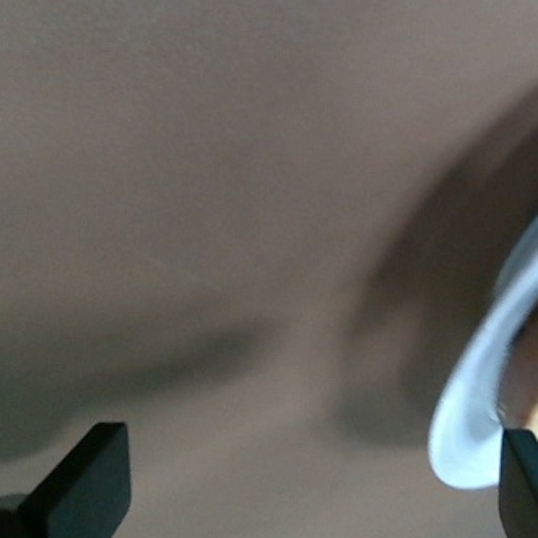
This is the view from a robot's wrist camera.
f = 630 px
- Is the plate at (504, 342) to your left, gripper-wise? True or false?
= False
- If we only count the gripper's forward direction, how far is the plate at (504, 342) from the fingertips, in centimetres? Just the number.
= 3.5
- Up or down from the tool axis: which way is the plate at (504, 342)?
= up
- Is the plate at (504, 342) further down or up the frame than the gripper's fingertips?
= Up
